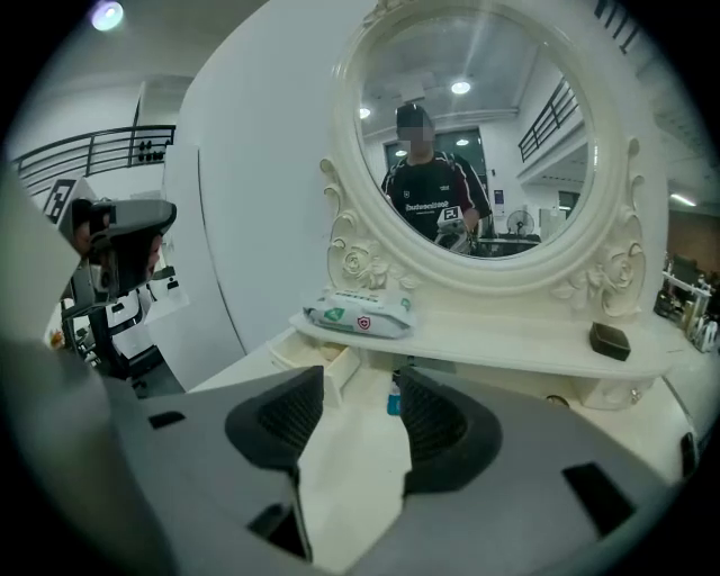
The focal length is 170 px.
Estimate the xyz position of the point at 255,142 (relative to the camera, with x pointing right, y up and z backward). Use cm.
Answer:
(-35.8, 49.6, -42.7)

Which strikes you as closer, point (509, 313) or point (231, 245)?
point (509, 313)

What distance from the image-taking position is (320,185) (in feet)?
1.23

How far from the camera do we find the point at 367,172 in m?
0.29

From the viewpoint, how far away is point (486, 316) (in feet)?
0.84

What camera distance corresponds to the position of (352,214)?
12.51 inches

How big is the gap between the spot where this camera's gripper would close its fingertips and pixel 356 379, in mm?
214

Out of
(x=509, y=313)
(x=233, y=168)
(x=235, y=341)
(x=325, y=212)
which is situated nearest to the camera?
(x=509, y=313)

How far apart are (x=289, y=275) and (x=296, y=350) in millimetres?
300

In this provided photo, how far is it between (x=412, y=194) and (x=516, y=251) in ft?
0.70

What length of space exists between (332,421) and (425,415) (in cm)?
20.6

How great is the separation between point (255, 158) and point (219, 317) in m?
1.19

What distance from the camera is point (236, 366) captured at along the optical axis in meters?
0.34

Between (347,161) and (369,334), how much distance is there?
31.8cm

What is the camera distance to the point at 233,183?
1.904 feet

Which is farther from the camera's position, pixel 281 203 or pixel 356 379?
pixel 281 203

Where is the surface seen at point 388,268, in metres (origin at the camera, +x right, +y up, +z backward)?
(0.057, 0.035, -0.330)

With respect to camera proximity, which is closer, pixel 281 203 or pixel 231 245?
pixel 281 203

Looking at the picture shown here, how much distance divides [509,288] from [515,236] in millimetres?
94

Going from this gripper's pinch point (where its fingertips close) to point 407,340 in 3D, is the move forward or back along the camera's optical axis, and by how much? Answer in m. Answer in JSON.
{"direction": "forward", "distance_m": 0.132}

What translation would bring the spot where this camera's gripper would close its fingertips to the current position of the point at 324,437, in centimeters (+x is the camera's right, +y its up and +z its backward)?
(-4.2, -15.9, -8.2)

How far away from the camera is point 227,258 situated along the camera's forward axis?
2.739 ft

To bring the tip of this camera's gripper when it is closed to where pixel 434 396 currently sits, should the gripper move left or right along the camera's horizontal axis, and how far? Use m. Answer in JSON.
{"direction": "right", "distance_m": 0.043}

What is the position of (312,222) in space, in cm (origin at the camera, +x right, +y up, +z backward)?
(-12.6, 16.9, -42.6)

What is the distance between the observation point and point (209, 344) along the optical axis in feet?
3.34

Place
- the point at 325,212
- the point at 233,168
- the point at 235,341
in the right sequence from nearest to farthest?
the point at 325,212
the point at 233,168
the point at 235,341

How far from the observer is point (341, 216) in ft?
1.08
